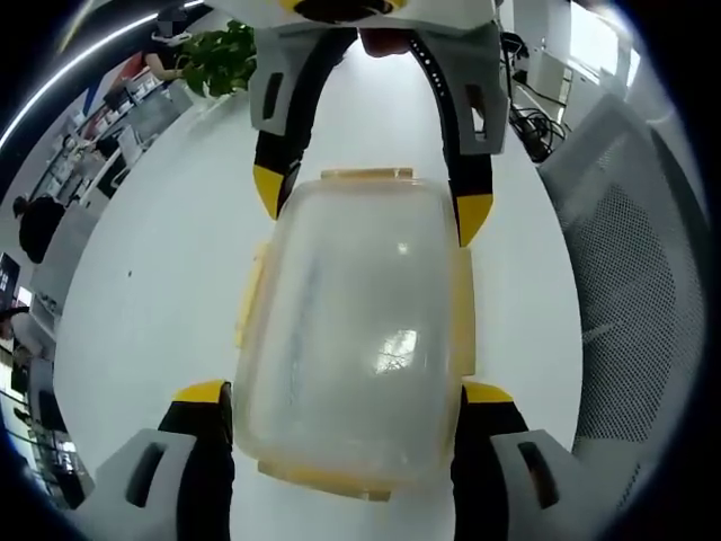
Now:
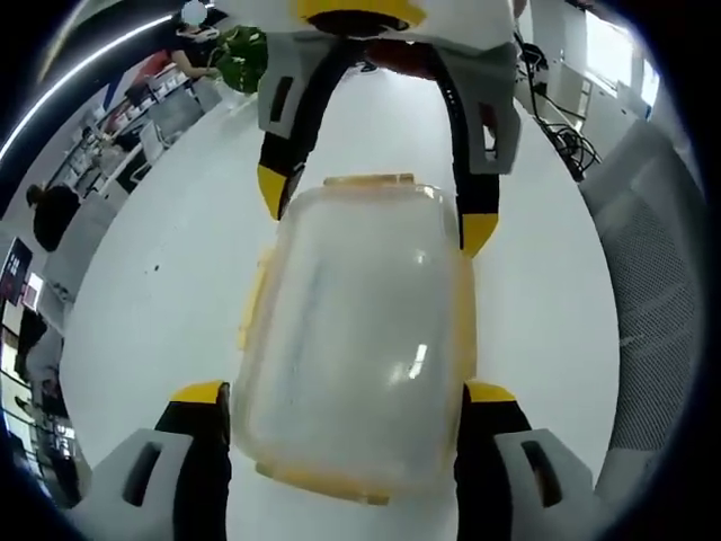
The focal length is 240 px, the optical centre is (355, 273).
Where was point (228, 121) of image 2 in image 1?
[198, 123]
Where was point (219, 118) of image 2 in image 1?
[191, 121]
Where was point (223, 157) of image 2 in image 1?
[193, 160]
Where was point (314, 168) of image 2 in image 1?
hidden
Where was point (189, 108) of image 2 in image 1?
[167, 110]
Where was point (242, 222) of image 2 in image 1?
[206, 224]
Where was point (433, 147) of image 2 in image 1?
[382, 136]
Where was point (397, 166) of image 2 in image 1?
[343, 158]
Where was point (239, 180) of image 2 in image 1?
[205, 184]
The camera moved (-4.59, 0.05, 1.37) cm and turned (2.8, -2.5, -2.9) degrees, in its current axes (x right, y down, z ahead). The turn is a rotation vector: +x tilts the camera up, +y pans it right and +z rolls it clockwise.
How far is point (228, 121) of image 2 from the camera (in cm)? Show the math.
Same point in image 1: (198, 123)
Lens distortion: too large to triangulate
Depth ≈ 55.9 cm
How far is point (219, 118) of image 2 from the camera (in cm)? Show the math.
Same point in image 1: (191, 121)
Lens distortion: too large to triangulate
Depth ≈ 62.6 cm
